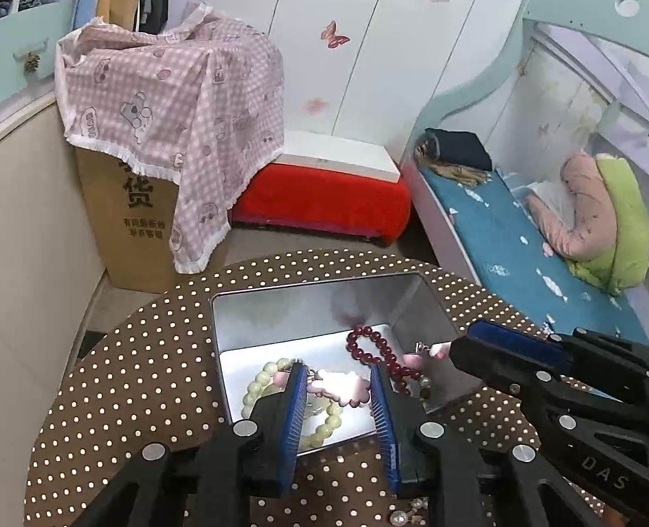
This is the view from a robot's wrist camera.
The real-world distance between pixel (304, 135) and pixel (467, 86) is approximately 84.1cm.
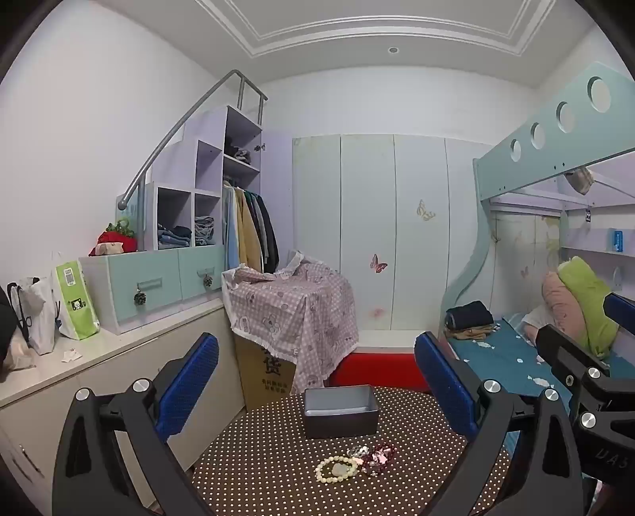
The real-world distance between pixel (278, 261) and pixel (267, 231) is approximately 24.9cm.
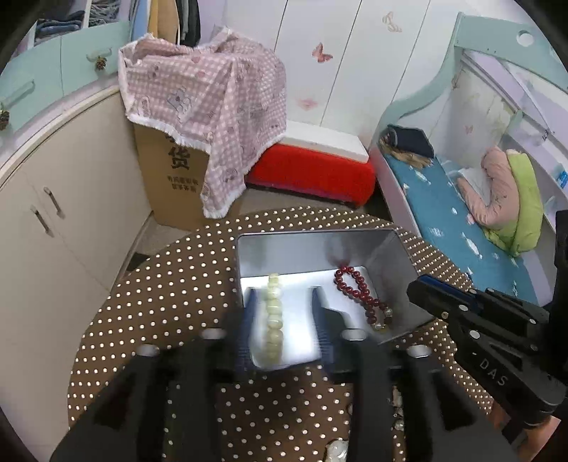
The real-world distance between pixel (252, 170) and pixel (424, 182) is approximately 102.2cm.
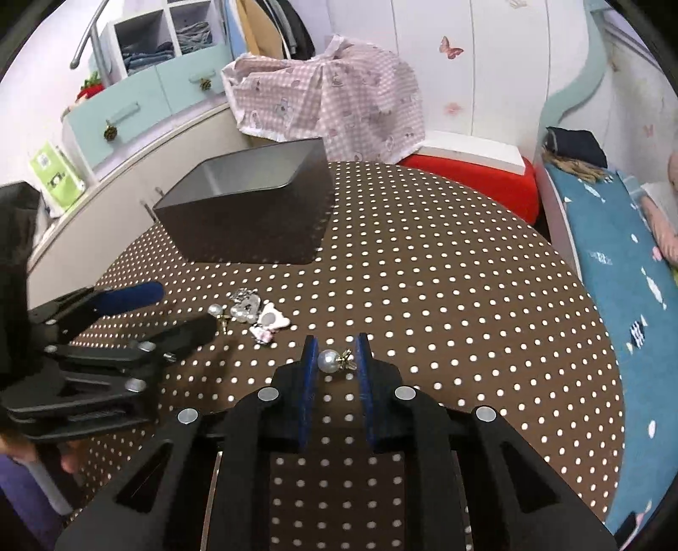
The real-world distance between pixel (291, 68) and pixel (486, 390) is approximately 94.9cm.
